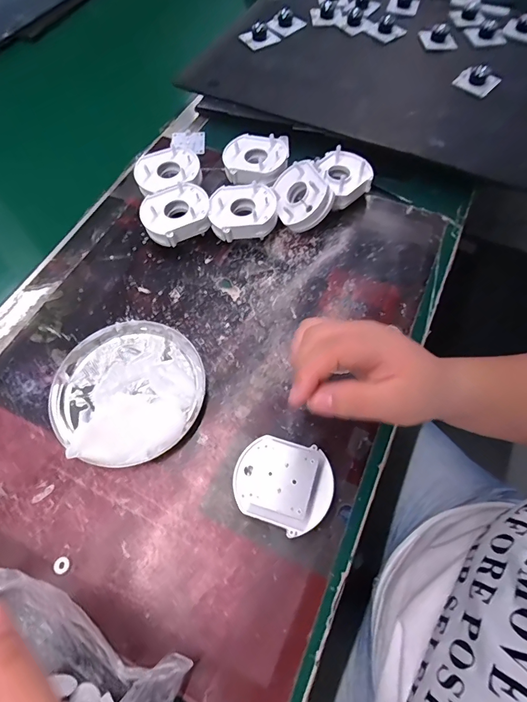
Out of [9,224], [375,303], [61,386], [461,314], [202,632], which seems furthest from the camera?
[461,314]

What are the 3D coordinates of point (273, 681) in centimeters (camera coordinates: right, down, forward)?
(0.6, 21.4, 24.6)

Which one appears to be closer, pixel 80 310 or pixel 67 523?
pixel 67 523

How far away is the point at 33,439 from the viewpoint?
1.039ft

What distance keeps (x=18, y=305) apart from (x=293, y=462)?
1.032 ft

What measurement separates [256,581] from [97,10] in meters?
0.933

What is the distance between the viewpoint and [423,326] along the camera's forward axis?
36.8 centimetres

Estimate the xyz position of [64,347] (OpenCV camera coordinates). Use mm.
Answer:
(-187, -3, 357)

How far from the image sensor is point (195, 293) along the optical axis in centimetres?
38.2

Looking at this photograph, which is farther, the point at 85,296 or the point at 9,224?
the point at 9,224

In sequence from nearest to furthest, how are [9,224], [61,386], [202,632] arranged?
[202,632]
[61,386]
[9,224]

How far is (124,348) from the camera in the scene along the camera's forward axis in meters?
0.354

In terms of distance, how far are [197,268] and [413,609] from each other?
0.372m

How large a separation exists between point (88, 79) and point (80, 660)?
907 millimetres

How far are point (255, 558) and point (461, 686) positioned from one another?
0.141 metres

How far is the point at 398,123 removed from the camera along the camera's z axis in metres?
0.435

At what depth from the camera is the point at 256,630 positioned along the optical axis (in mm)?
257

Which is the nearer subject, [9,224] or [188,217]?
[188,217]

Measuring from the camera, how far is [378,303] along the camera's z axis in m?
0.374

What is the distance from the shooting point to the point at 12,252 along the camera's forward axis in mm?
877

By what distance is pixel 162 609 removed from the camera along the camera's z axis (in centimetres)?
26.4

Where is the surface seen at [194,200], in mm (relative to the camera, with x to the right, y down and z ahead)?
(-72, -156, 394)

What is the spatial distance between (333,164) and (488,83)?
0.778 ft
